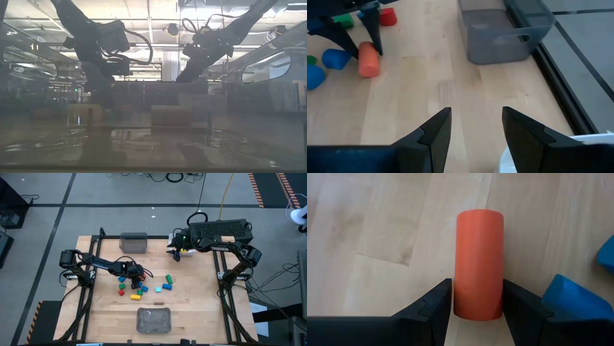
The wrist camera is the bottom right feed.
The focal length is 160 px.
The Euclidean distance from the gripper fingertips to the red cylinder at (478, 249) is 3.8 centimeters.
